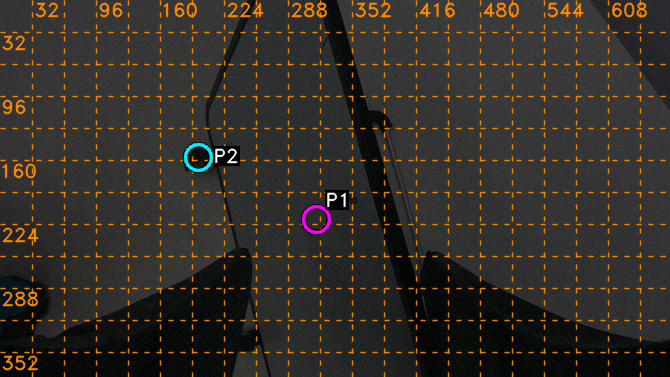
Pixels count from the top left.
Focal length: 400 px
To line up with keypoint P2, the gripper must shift left.
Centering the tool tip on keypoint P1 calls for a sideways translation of 9 mm left.
